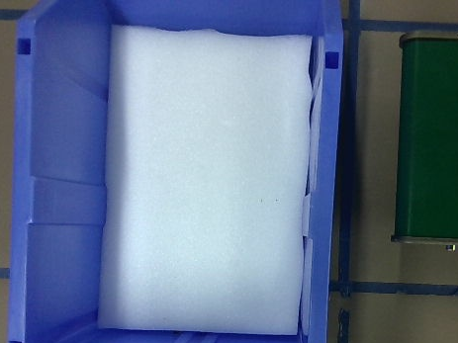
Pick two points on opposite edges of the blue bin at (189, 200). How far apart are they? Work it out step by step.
True size ≈ 19.8 cm
Endpoints: (13, 196), (332, 205)
Size in the image = √((332 - 13)² + (205 - 196)²) = 319 px
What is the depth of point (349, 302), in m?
0.417
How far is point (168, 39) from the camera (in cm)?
38.1
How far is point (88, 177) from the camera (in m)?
0.356
